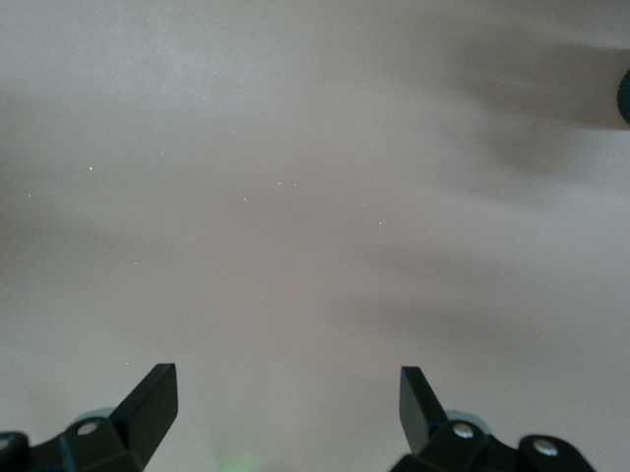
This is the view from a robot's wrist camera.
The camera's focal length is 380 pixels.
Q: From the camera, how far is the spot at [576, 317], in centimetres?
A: 56.6 centimetres
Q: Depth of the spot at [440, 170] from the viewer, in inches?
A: 20.3 inches
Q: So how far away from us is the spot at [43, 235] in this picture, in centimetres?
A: 55.6 centimetres
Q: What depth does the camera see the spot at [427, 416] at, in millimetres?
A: 114 millimetres
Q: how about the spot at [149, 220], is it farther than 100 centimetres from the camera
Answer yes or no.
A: no
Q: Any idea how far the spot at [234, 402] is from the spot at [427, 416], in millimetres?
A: 577 millimetres
